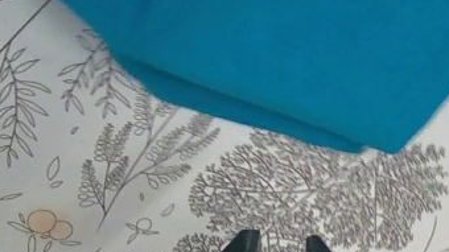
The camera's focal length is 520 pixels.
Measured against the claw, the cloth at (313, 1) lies right.
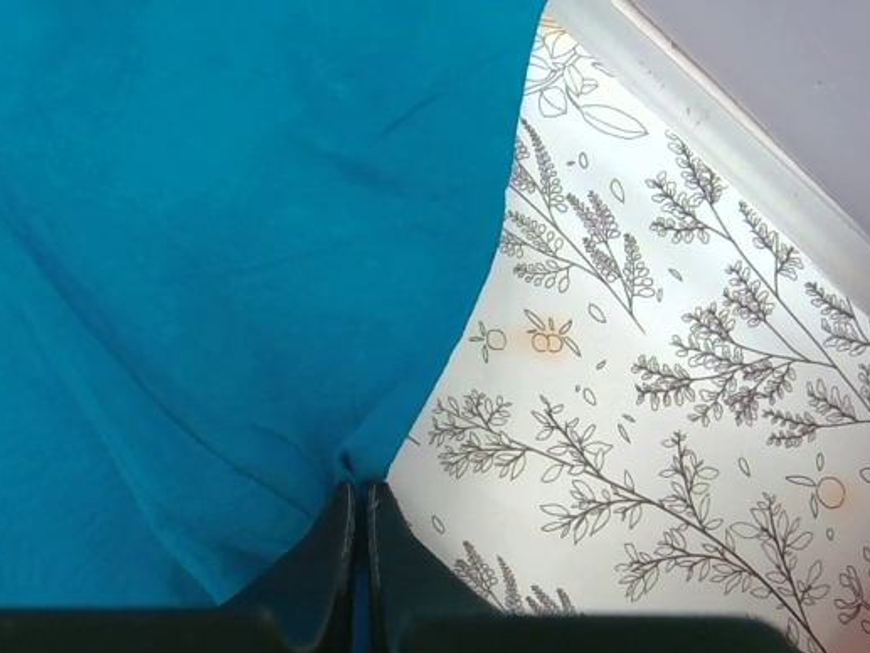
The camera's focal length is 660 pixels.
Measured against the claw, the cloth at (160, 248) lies left.
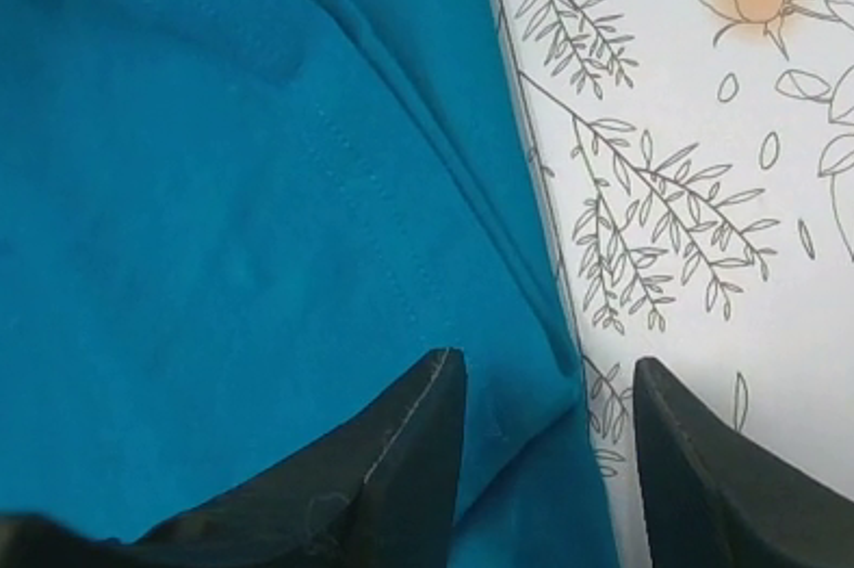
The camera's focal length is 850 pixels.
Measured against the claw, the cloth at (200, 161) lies left.
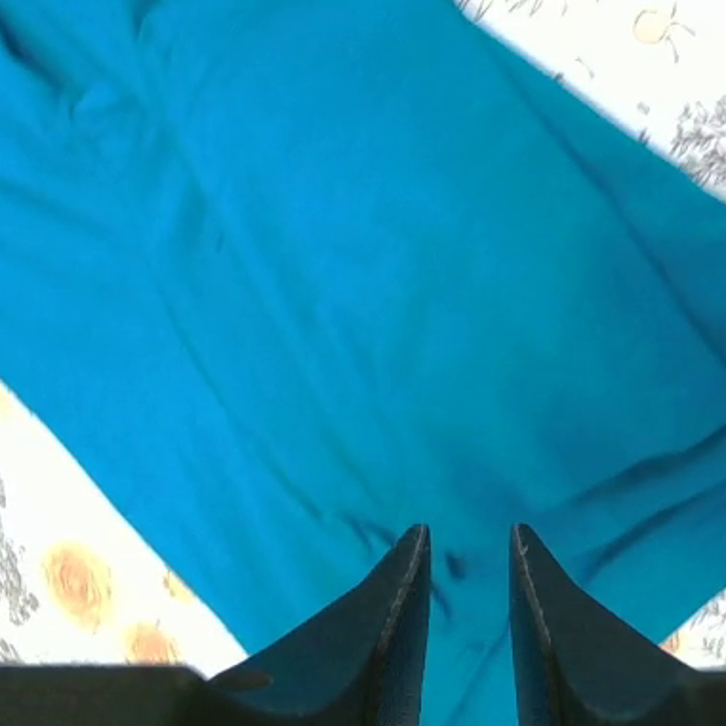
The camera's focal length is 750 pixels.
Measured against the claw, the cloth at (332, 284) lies left.
